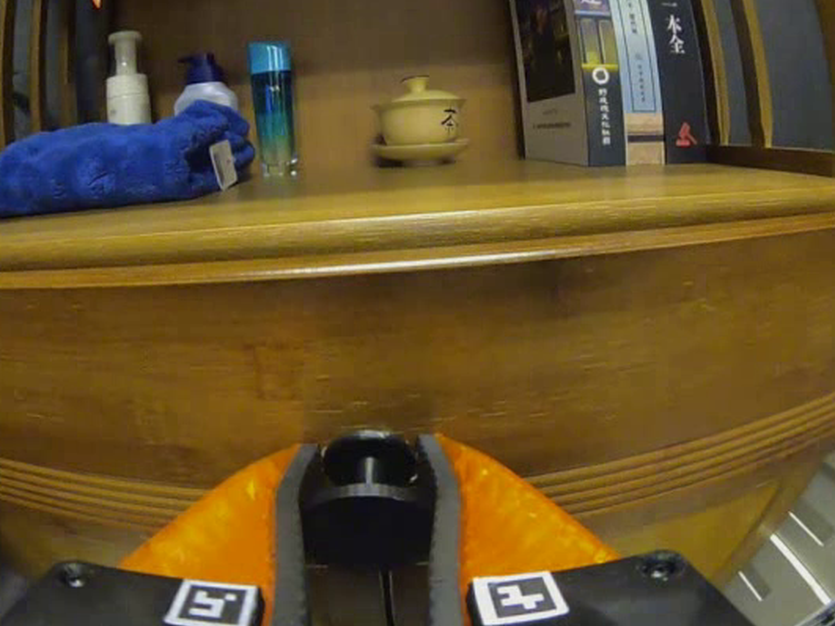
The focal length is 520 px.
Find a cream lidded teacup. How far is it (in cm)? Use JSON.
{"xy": [422, 117], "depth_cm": 48.3}
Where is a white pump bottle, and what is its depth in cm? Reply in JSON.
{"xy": [126, 79], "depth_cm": 50.8}
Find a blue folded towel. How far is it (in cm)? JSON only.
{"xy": [114, 161], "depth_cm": 31.1}
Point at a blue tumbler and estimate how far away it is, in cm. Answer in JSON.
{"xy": [272, 106], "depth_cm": 53.0}
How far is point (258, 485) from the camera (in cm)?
11.6
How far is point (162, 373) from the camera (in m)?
0.151
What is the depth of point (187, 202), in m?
0.302
